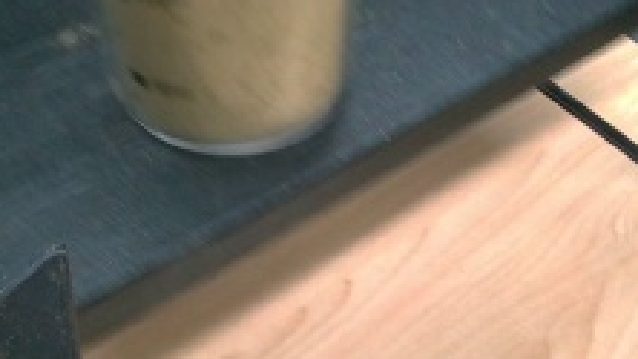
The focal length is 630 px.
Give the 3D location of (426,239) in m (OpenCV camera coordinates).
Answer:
(0.077, 0.044, 0.447)

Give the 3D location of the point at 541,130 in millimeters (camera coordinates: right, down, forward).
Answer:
(184, -40, 521)

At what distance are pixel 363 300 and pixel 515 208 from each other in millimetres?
148

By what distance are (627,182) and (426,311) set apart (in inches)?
8.26

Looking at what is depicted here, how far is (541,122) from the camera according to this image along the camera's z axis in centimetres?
52.7

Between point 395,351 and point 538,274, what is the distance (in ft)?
0.418

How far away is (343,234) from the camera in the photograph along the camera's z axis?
44.0 cm

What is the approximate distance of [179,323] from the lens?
0.364m

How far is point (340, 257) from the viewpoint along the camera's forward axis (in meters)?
0.427

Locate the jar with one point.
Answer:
[219,12]

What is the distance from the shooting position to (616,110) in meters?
0.535

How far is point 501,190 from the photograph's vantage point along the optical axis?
0.481m

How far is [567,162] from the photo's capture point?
501 mm

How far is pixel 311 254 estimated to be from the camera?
0.424 metres
